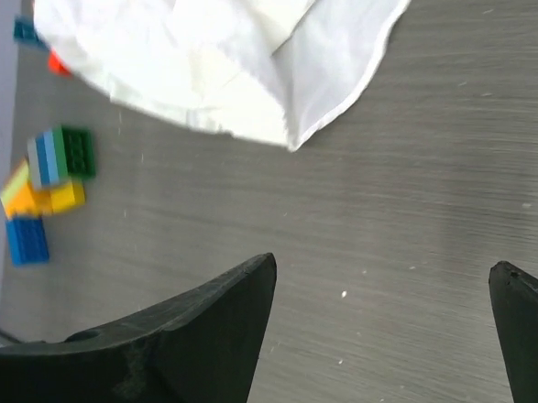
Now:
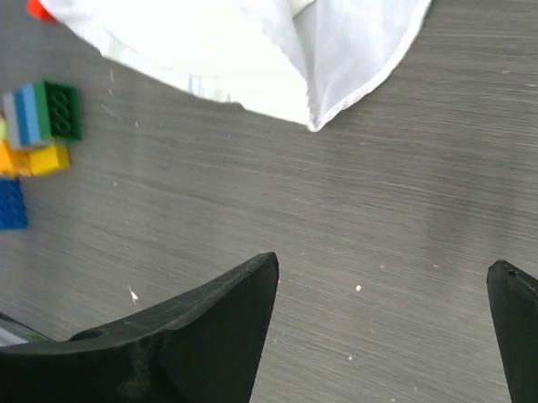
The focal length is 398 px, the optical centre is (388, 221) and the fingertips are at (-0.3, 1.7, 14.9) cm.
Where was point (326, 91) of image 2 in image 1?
[303, 114]
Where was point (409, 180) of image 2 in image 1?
[383, 190]
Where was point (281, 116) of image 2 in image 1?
[266, 140]
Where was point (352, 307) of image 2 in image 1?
[339, 312]
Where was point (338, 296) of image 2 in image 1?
[326, 303]
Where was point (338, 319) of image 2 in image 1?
[327, 325]
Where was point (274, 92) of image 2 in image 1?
[258, 119]
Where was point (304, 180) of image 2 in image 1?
[290, 197]
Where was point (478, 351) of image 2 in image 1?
[458, 346]
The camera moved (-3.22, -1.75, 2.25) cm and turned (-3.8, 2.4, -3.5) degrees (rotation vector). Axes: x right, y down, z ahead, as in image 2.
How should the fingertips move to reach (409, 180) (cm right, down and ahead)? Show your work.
Match in image 1: (383, 190)
Lens distortion: small
With the camera's turn undone = (383, 190) rotated by (3.8, -2.4, 3.5) degrees = (369, 162)
Disparity in x = 369 - 409 = -40 px
Pixels from centre = 369 - 388 = -19 px
Depth = (focal length · move right - pixels from centre · move ahead) / disparity = (398 · (-3.22) - (-19) · 2.25) / (-40) = (-1281.56 - (-42.75)) / (-40) = -1238.81 / (-40) = 31.0 cm
Right of the camera = (x - centre x) · depth / focal length = (409 - 388) · 31.0 / 398 = 1.6 cm
Down from the camera = (y - centre y) · depth / focal length = (180 - 221) · 31.0 / 398 = -3.2 cm
Offset = (right, down, depth) - fingertips = (1.6, -3.2, 31.0) - (-0.3, 1.7, 14.9) = (1.9, -4.9, 16.1) cm
Between the fingers? no
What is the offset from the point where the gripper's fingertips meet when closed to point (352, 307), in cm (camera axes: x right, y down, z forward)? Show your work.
Match in image 1: (339, 312)
Lens distortion: small
With the camera's turn undone = (339, 312) rotated by (3.8, -2.4, 3.5) degrees = (318, 281)
Disparity in x = 318 - 352 = -34 px
Pixels from centre = 318 - 388 = -70 px
Depth = (focal length · move right - pixels from centre · move ahead) / disparity = (398 · (-3.22) - (-70) · 2.25) / (-34) = (-1281.56 - (-157.5)) / (-34) = -1124.06 / (-34) = 33.1 cm
Right of the camera = (x - centre x) · depth / focal length = (352 - 388) · 33.1 / 398 = -3.0 cm
Down from the camera = (y - centre y) · depth / focal length = (307 - 221) · 33.1 / 398 = 7.2 cm
Offset = (right, down, depth) - fingertips = (-3.0, 7.2, 33.1) - (-0.3, 1.7, 14.9) = (-2.7, 5.5, 18.2) cm
Between the fingers? no
